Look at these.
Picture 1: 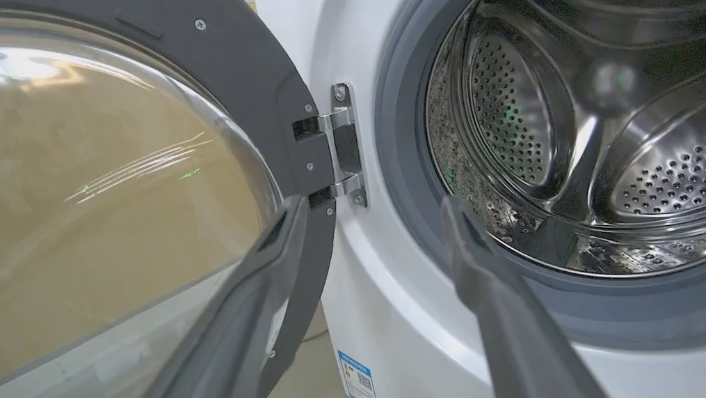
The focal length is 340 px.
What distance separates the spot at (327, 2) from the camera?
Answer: 0.307 m
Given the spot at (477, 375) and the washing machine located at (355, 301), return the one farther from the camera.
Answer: The washing machine located at (355, 301)
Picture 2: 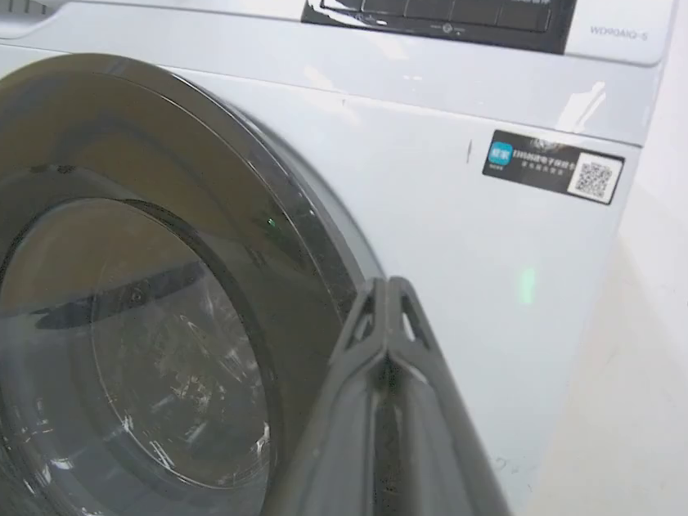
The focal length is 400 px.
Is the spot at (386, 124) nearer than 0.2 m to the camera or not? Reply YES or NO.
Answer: NO
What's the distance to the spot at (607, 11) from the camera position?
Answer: 0.196 m
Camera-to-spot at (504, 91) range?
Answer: 0.215 m
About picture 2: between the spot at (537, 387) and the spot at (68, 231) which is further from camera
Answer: The spot at (68, 231)
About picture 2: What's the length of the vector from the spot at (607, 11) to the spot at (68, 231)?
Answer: 0.407 m
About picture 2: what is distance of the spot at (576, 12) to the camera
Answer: 0.202 m
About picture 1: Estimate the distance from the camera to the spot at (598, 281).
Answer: 0.306 m
